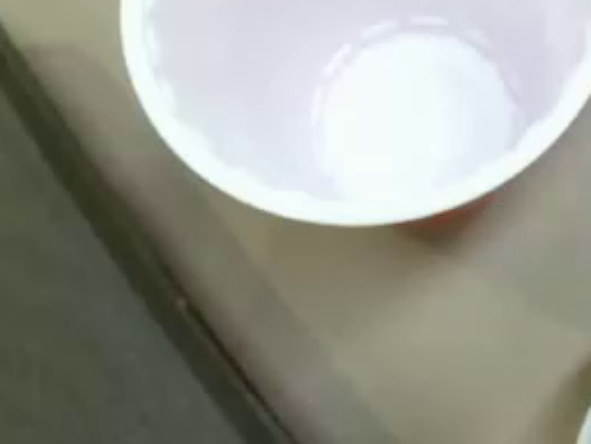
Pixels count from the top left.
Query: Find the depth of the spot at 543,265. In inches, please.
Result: From the lens, the spot at 543,265 is about 9.5 in away.
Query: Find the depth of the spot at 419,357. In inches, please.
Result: From the lens, the spot at 419,357 is about 9.5 in away.
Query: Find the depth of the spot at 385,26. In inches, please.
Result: From the lens, the spot at 385,26 is about 9.7 in away.
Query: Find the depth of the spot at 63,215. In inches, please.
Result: From the lens, the spot at 63,215 is about 10.1 in away.
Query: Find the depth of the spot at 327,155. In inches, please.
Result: From the lens, the spot at 327,155 is about 9.7 in away.
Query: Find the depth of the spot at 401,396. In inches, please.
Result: From the lens, the spot at 401,396 is about 9.4 in away.
